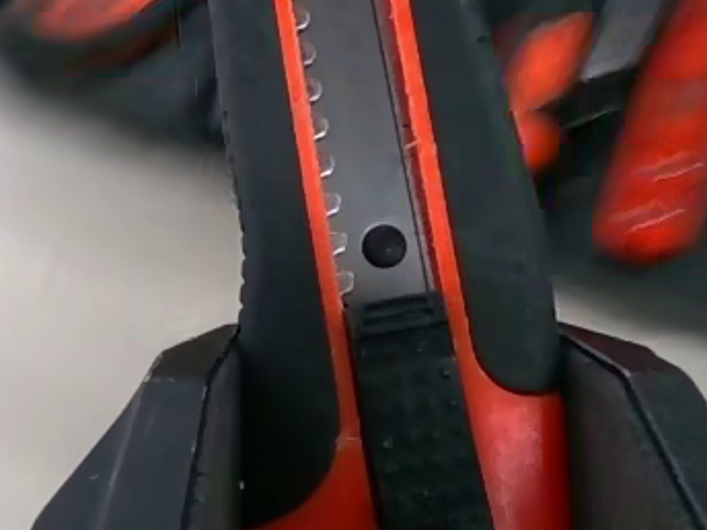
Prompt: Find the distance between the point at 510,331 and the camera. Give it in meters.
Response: about 0.090 meters

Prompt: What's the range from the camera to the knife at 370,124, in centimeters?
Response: about 9.8 centimeters

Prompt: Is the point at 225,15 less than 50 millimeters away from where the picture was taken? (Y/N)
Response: N

